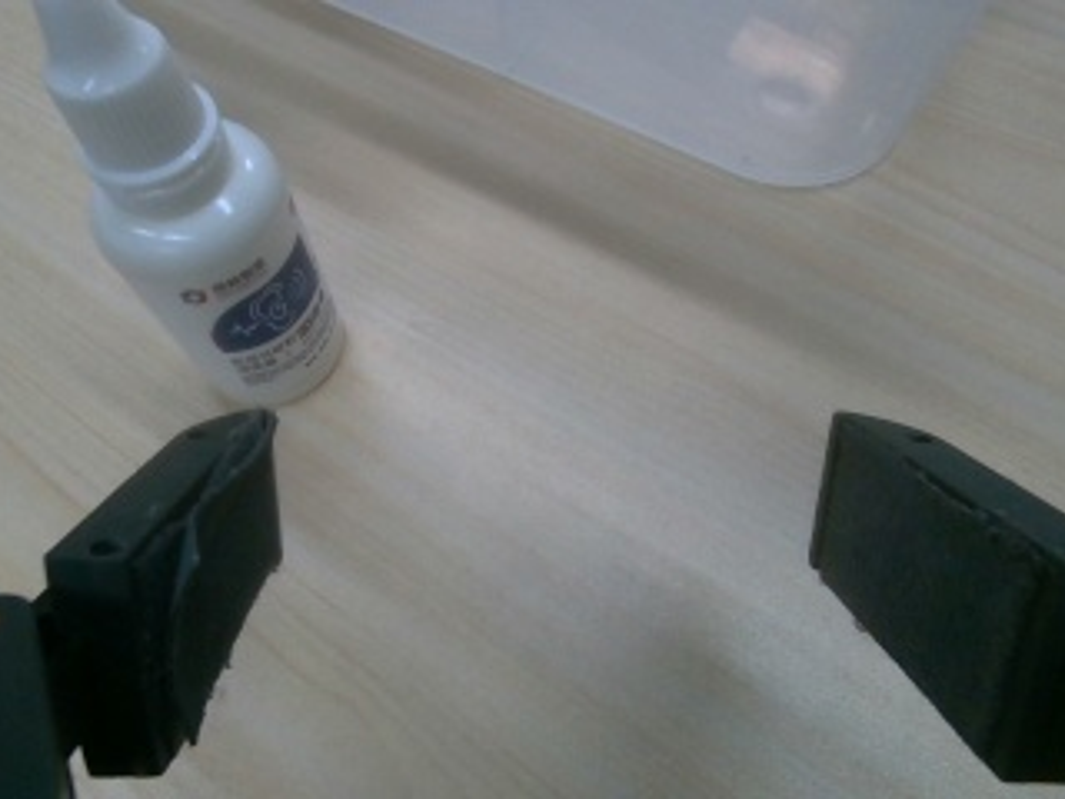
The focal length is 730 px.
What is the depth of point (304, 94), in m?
0.186
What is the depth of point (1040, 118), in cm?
17.1
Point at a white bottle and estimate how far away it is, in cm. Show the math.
Pixel: (198, 231)
Opposite edges: (95, 228), (272, 158)
Apparent size = √((272 − 95)² + (228 − 158)²) = 190 px
Real size ≈ 2.8 cm
Depth = focal length × real size ÷ apparent size = 730 × 2.8 ÷ 190 = 10.8 cm
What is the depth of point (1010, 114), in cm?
17.2
